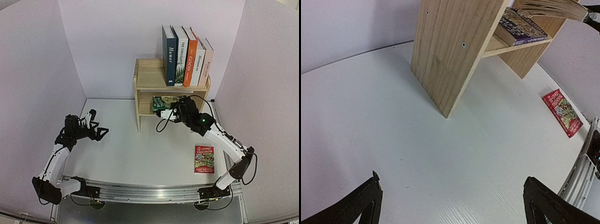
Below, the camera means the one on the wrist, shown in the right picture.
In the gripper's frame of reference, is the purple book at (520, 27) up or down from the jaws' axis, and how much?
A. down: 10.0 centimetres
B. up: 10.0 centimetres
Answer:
B
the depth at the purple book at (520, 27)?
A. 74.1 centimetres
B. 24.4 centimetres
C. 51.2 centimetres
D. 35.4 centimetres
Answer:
D
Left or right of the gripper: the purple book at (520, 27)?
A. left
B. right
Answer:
B
